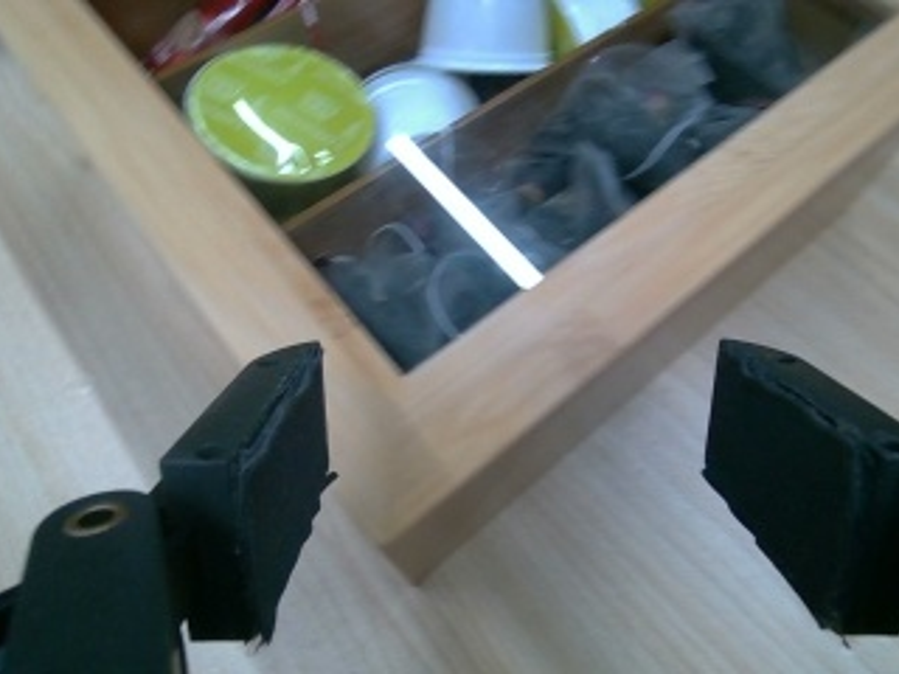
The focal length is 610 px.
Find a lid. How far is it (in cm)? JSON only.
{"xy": [279, 108], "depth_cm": 17.6}
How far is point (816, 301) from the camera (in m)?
0.232
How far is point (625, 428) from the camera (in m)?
0.208
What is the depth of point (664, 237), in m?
0.142
